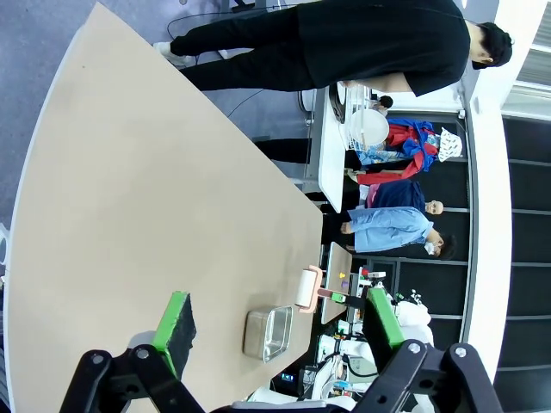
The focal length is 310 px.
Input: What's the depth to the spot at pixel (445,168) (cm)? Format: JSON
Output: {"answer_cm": 407}
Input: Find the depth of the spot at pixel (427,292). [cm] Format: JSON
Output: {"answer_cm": 406}
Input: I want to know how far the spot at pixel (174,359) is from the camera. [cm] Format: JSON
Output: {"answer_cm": 10}
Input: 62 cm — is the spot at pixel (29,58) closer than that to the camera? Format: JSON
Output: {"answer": false}
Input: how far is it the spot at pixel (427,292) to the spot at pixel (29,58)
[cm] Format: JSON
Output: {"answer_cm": 483}
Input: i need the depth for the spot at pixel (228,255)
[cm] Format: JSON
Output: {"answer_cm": 59}
